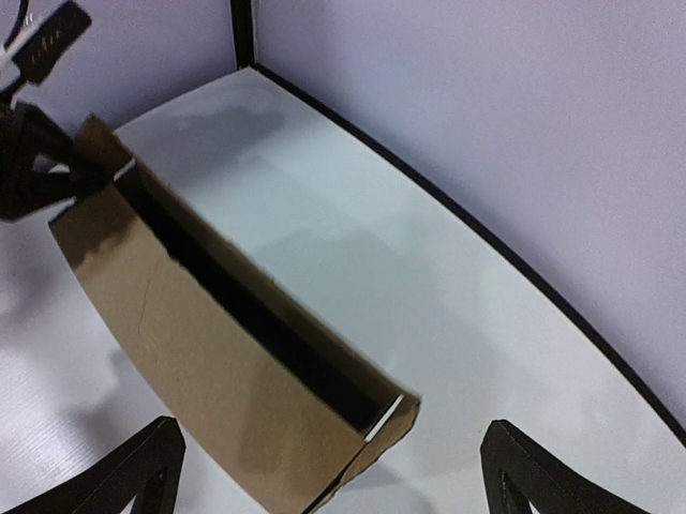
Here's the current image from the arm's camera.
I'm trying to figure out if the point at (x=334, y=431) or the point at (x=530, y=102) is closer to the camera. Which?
point at (x=334, y=431)
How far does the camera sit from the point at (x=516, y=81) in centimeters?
33.2
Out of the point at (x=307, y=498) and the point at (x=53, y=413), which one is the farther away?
point at (x=53, y=413)
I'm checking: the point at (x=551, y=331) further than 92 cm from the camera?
no
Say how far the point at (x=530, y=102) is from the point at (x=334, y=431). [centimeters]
37.0
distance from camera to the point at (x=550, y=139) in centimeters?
34.0
